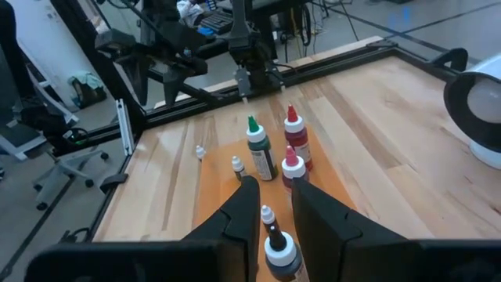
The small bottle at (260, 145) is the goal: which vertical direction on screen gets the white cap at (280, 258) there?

up

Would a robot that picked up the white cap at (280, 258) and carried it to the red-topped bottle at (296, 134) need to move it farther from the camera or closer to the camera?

farther

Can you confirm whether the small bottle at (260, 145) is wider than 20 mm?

yes

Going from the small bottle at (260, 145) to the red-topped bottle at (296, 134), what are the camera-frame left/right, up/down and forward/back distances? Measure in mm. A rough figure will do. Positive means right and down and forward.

54, -16, -8

